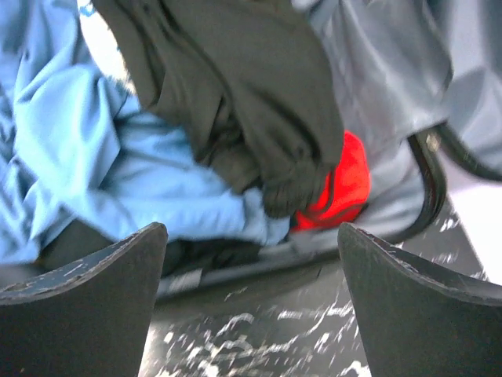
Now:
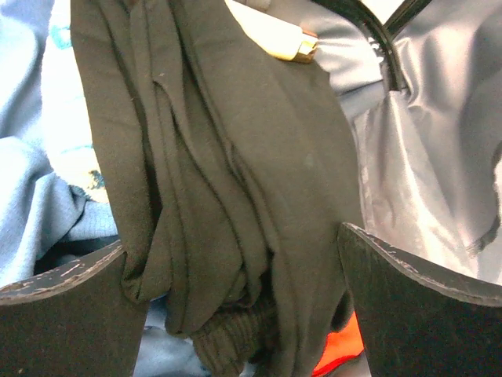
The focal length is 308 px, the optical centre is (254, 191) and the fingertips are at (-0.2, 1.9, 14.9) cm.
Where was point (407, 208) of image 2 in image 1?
[375, 76]
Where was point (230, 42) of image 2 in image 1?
out of view
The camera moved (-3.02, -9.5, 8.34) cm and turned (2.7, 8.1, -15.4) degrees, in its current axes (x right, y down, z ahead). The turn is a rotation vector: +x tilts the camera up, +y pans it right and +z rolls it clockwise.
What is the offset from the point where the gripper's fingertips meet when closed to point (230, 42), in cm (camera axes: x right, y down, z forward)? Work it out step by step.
Same point in image 1: out of view, so can't triangulate
Depth ≈ 15.0 cm
Right of the camera = (x - centre x) × depth / focal length = (230 - 254) × 15.0 / 308 = -1.2 cm
Down from the camera = (y - centre y) × depth / focal length = (42 - 191) × 15.0 / 308 = -7.3 cm
From the fingertips = (right, down, depth) - fingertips = (-1.2, -7.3, 15.0) - (-0.2, 1.9, 14.9) = (-1.0, -9.2, 0.1) cm
Between the fingers? no
